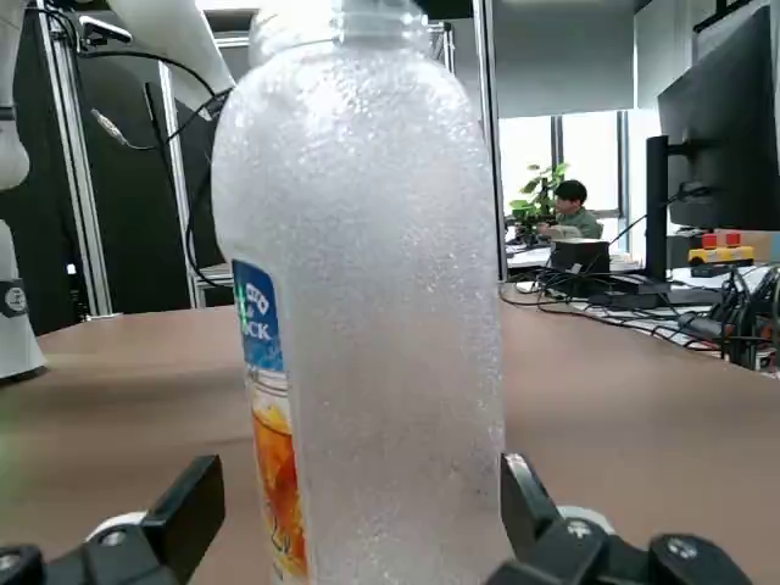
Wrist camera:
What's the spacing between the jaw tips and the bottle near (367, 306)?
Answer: 2.6 inches
